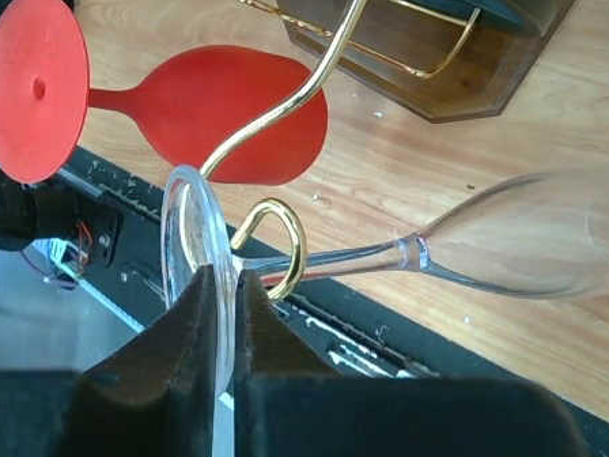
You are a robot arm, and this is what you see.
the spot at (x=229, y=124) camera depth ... 11.0 inches
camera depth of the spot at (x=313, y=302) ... 18.2 inches
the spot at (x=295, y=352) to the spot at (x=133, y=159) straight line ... 21.5 inches
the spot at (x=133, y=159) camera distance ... 23.2 inches
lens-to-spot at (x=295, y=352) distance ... 3.4 inches
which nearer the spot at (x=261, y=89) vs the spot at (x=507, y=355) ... the spot at (x=261, y=89)
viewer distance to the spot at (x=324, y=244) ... 17.7 inches
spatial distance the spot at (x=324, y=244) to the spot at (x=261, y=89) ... 7.4 inches
